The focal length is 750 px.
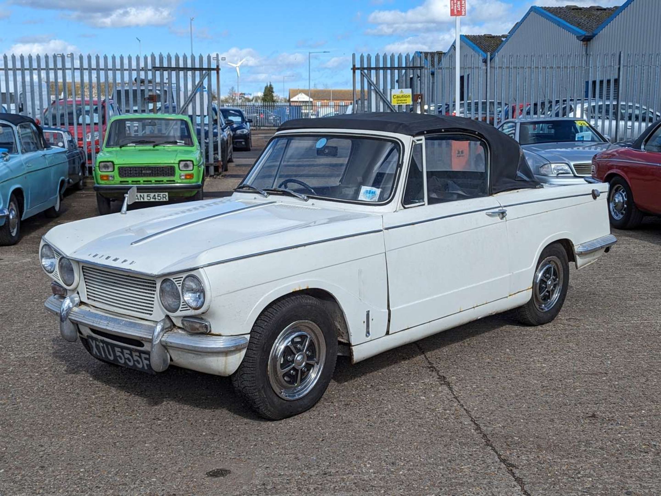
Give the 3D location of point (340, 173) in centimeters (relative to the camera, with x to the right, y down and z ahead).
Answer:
(7, -50, 506)

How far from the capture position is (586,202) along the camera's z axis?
6.18 m

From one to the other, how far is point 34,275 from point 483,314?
5139 mm

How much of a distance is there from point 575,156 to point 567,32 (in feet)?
75.5

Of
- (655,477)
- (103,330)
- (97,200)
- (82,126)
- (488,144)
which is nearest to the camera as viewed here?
(655,477)

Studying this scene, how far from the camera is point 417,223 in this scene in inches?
187

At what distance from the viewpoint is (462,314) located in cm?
511

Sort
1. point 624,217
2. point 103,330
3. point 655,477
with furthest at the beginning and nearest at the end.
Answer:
point 624,217
point 103,330
point 655,477

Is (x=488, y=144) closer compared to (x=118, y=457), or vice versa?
(x=118, y=457)

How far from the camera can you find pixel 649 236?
10.2 meters

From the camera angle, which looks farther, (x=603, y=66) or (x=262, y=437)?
(x=603, y=66)

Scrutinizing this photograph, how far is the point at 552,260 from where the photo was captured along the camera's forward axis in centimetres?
596

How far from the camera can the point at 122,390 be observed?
473 centimetres

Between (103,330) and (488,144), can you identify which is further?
(488,144)

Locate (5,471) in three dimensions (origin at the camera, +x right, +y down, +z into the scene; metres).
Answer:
(-1.58, 1.08, 3.66)

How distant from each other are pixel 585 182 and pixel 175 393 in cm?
494

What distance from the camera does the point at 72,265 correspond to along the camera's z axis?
445cm

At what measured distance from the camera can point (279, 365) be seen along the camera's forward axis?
4102 mm

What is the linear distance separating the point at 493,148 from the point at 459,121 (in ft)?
1.09

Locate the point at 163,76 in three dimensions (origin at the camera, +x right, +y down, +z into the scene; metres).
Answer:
(-4.00, -4.10, 18.00)

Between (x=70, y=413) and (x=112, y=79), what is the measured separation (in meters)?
15.4

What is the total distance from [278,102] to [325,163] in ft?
195

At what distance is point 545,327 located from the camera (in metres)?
6.05
